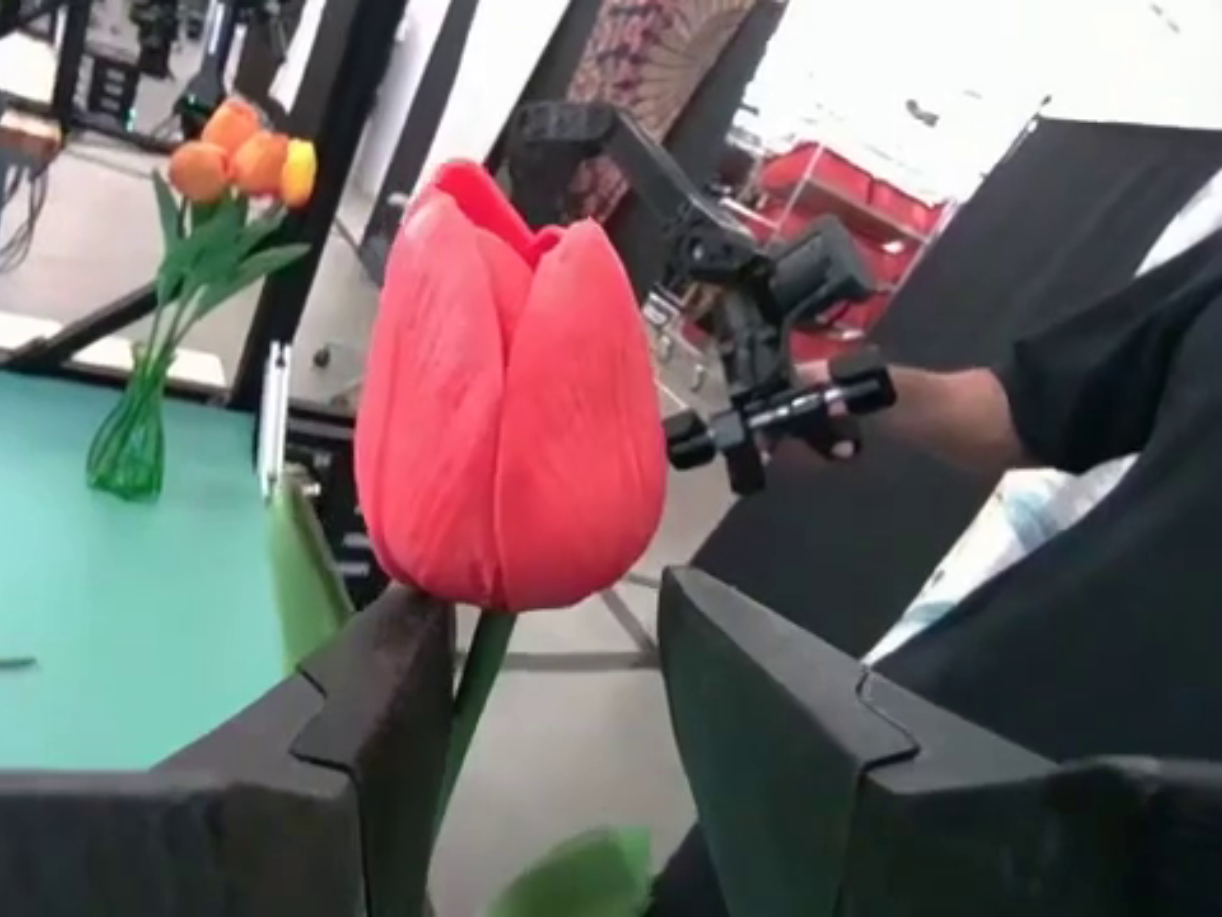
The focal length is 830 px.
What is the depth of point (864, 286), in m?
0.635
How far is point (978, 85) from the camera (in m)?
3.495
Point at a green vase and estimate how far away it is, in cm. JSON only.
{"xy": [133, 444], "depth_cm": 67.9}
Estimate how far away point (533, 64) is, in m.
3.214
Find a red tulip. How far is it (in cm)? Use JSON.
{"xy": [510, 383], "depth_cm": 9.6}
